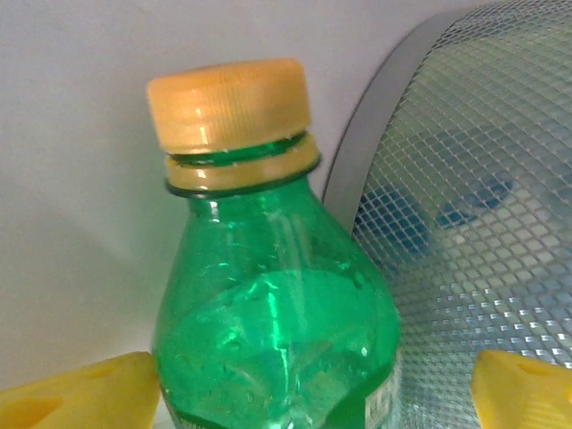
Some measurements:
Measured from the camera, the green bottle located at (279, 346) is 7.0 cm away.
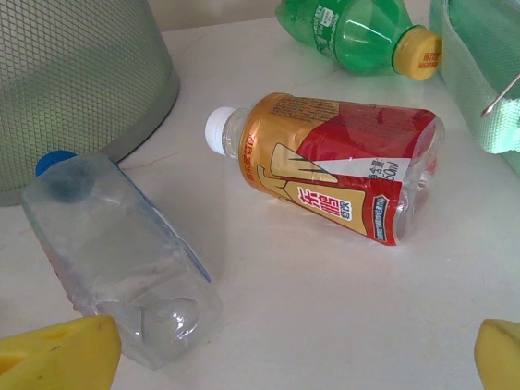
Measured from the camera, the mint-green zipped box located at (516, 86) is 16.0 cm away.
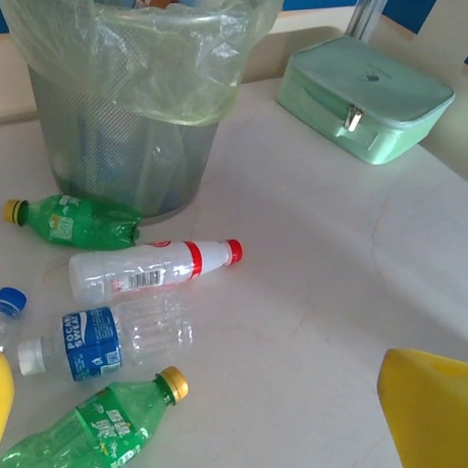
Measured from the camera, the loose bottles located at (128, 274) is 42.1 cm away.
